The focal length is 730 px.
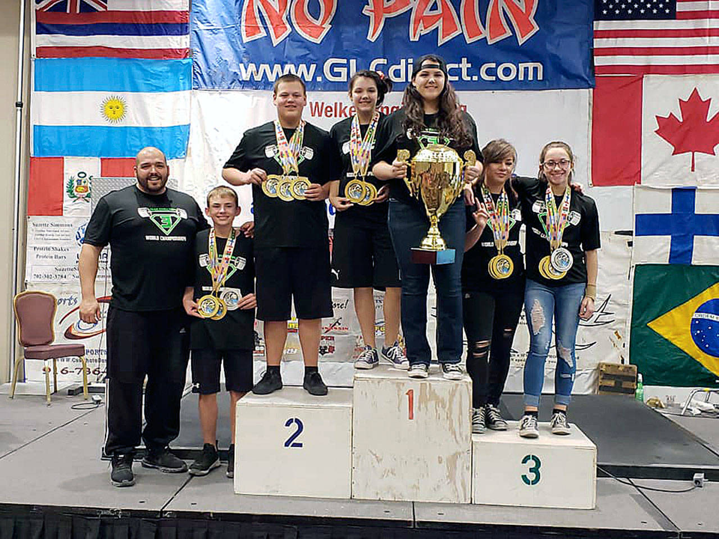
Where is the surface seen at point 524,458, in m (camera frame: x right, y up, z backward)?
(0.72, -0.83, -3.20)

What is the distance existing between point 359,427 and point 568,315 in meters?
1.10

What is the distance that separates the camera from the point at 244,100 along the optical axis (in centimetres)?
569

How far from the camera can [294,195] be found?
3.38 m

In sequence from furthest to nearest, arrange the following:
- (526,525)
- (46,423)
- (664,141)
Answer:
1. (664,141)
2. (46,423)
3. (526,525)

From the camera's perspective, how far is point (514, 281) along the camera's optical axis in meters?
3.46

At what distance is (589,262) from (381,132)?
1.16 m

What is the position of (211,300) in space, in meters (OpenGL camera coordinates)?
(-0.70, -0.15, -3.45)

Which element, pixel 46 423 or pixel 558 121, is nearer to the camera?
pixel 46 423

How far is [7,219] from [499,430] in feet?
14.8

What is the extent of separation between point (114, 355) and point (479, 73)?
3.59m

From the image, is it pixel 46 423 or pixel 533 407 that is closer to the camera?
pixel 533 407

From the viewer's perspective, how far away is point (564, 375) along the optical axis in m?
3.48

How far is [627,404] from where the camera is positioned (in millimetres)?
5094

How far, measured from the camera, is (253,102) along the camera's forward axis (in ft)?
18.6

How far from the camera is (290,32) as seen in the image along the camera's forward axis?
5.71 metres

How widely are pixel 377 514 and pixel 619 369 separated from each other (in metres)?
3.10

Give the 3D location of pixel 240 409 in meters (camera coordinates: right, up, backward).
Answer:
(-0.54, -0.63, -3.29)

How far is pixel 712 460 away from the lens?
3.76 meters

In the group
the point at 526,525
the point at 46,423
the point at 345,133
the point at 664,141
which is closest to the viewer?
the point at 526,525

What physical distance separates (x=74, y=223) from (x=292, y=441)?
3.46 metres

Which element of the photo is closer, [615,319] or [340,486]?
[340,486]

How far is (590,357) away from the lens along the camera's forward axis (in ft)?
18.3
